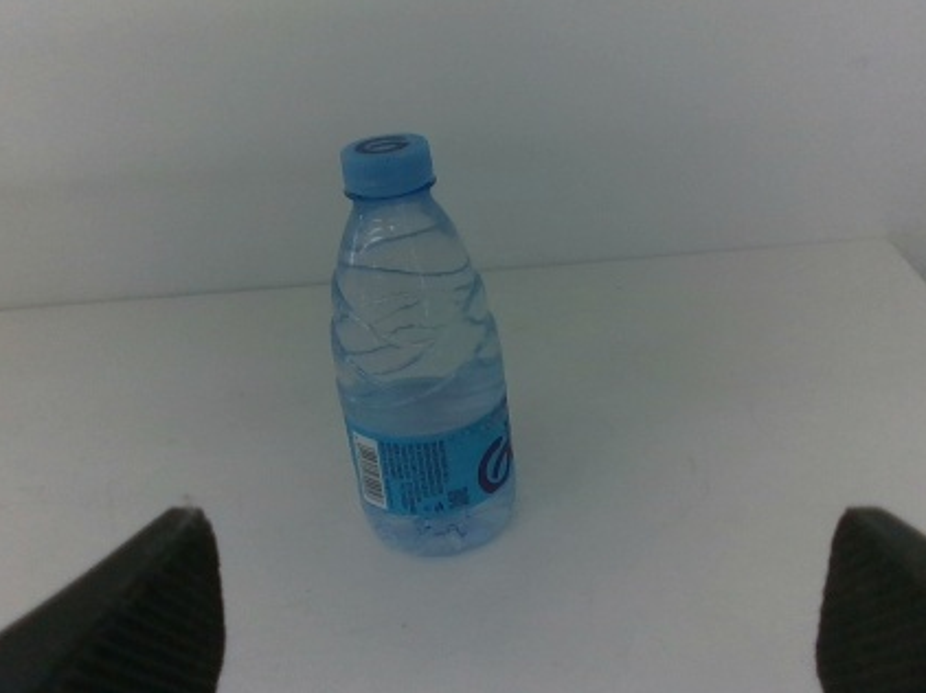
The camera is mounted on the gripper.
what's the side-to-side gap from the fingers to the bottle
Report lengths in inches. Format: JSON Count left as positive.
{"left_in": 0.9}
Along the line the hand is pointing, how far ahead of the fingertips does the bottle lie? Report lengths in inches. Format: JSON
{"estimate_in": 8.9}
